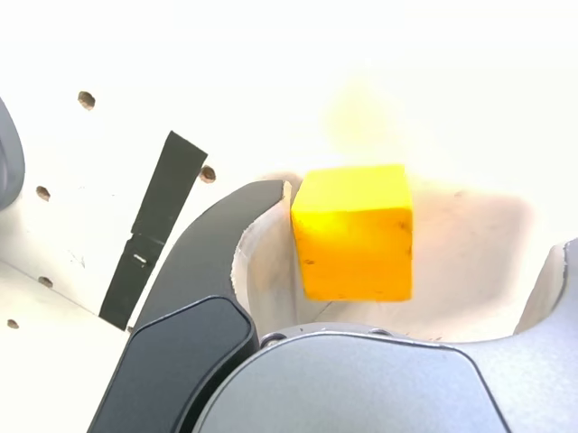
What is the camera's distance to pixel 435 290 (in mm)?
172

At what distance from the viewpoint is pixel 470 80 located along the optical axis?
127mm

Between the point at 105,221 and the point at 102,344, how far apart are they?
0.11 metres

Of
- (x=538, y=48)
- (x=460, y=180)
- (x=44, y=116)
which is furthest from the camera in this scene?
(x=44, y=116)

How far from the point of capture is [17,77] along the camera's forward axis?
163 mm

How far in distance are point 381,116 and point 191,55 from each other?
0.265 ft

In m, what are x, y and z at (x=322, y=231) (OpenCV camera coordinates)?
(0.012, 0.005, 0.118)

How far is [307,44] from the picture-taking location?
5.22 inches

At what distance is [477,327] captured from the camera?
0.18 metres

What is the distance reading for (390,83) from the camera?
13.3 centimetres

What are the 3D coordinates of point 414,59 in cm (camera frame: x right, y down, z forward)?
(4.7, -5.8, 12.8)

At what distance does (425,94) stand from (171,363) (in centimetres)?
12.4

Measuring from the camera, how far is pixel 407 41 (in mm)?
126

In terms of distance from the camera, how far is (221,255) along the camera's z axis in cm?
8.5

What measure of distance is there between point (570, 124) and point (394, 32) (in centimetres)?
7.3

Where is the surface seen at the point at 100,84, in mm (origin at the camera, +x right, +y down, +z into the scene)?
(-83, -59, 156)

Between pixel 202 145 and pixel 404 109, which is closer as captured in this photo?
pixel 404 109

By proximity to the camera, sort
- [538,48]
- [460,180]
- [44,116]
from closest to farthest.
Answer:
[538,48] < [460,180] < [44,116]

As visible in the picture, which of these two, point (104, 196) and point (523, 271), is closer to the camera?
point (523, 271)

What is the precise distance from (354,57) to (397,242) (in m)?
0.07

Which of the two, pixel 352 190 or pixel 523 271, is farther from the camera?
pixel 523 271

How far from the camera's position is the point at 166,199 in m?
0.18

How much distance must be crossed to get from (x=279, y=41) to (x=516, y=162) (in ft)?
0.34
